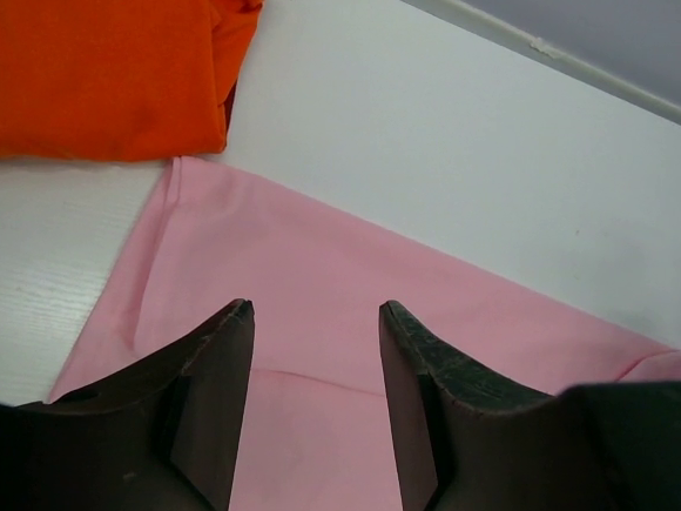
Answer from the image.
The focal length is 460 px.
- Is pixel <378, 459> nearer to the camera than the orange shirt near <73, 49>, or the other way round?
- I'd say the orange shirt near <73, 49>.
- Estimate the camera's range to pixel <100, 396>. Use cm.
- Its depth is about 7.4 centimetres.
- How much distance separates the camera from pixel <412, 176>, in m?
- Looks like 0.424 metres.
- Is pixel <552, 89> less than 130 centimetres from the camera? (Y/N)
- Y
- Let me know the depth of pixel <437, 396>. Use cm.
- Approximately 8.3 centimetres.
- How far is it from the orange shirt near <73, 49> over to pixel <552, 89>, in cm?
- About 47.6 centimetres apart.
